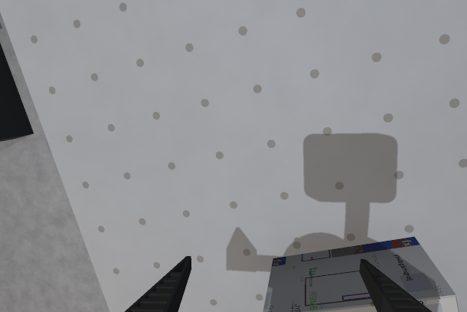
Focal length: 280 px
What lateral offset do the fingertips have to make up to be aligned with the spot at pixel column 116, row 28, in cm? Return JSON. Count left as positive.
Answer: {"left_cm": 12.7}
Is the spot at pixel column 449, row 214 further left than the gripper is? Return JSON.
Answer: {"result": false}
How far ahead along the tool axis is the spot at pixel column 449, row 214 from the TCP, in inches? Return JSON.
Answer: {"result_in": 2.6}
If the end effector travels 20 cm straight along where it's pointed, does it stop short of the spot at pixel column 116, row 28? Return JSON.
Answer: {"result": false}
